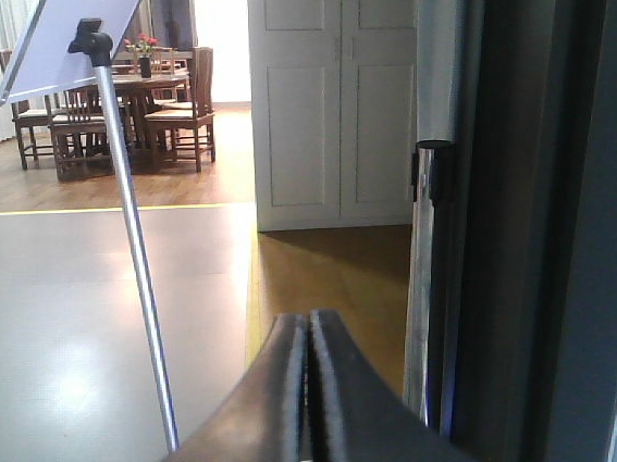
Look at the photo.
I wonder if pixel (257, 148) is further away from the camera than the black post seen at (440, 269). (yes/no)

Yes

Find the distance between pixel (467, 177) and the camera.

~90.6cm

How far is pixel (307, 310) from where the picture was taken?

~218.2cm

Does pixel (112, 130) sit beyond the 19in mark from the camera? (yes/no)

Yes

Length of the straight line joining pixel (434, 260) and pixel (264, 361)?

~93.3cm

